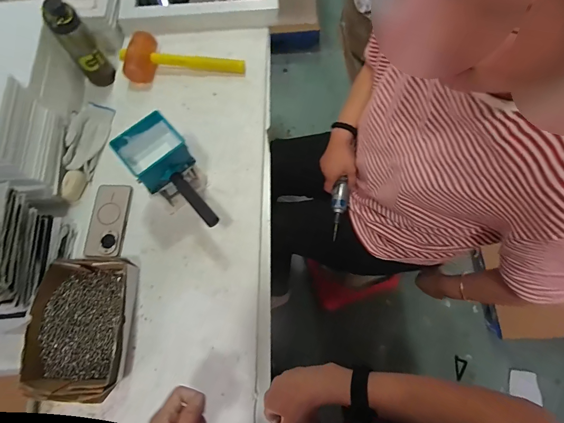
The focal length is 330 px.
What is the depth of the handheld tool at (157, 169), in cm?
66.5
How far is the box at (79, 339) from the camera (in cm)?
63.1
